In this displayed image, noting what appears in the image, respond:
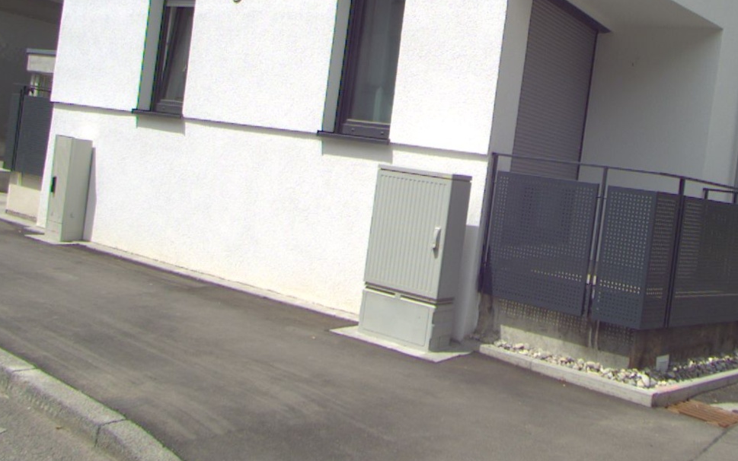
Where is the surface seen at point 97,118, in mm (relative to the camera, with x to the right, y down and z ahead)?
(-3275, -1341, 9559)

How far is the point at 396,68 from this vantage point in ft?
24.2

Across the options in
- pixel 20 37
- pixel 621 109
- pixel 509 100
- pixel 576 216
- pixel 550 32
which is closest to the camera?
pixel 576 216

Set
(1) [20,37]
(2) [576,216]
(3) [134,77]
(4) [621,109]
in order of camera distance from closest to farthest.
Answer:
(2) [576,216] < (4) [621,109] < (3) [134,77] < (1) [20,37]

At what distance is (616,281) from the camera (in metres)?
5.54

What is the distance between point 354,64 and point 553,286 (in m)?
2.97

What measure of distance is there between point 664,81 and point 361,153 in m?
3.40

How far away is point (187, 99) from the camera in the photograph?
8.50 meters

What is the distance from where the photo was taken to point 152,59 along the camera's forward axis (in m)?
9.09

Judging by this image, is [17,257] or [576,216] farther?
[17,257]

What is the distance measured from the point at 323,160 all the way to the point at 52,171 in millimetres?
4530

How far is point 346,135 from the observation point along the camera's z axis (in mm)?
7389

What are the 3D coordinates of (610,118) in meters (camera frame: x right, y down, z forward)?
(2.71, -1.21, 8.11)

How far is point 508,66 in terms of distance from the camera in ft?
20.3

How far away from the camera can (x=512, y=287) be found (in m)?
6.07

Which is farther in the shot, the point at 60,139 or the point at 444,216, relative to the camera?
the point at 60,139

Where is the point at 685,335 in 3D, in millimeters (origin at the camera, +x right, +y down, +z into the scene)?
(2655, 854, 6100)

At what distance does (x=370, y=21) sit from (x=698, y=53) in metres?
3.44

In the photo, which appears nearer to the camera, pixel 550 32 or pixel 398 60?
pixel 398 60

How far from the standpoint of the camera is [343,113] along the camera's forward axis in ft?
24.3

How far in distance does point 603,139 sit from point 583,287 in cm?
290

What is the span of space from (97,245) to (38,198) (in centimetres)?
174

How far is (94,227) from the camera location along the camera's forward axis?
31.4 ft
